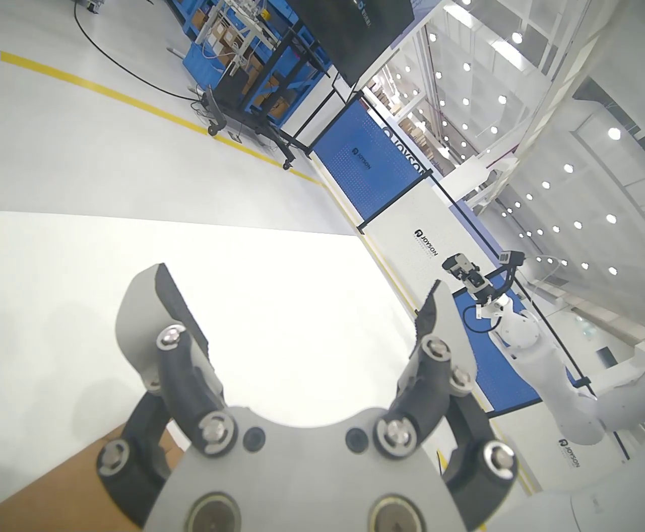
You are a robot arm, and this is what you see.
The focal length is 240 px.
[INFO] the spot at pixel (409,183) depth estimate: 3.1m.
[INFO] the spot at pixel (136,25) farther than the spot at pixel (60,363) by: 2.0m.
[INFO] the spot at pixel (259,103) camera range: 2.5m.
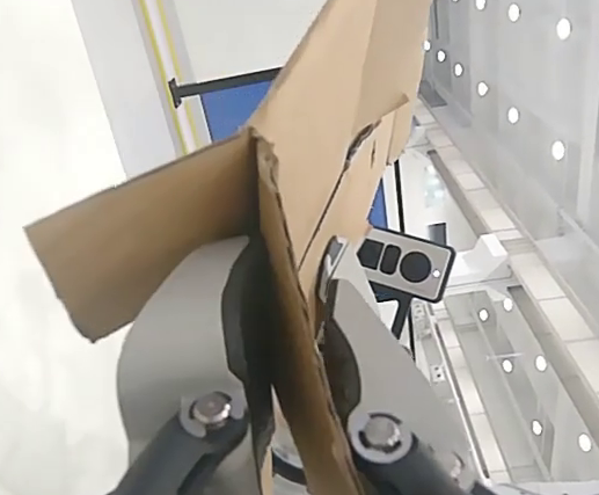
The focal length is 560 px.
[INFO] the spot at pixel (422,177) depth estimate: 6.5m.
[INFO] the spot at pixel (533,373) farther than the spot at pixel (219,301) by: 5.8m.
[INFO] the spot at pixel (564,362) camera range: 5.5m.
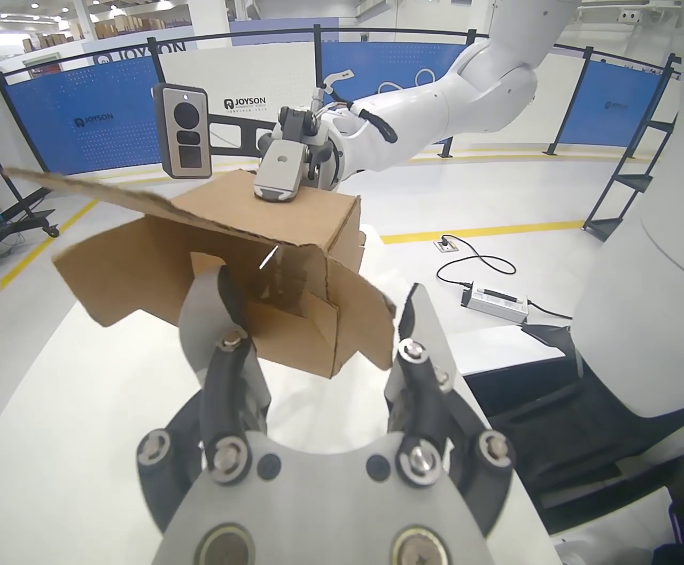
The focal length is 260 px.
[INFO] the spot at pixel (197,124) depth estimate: 0.2m.
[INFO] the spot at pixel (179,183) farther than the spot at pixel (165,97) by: 2.4m.
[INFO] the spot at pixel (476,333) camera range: 0.7m.
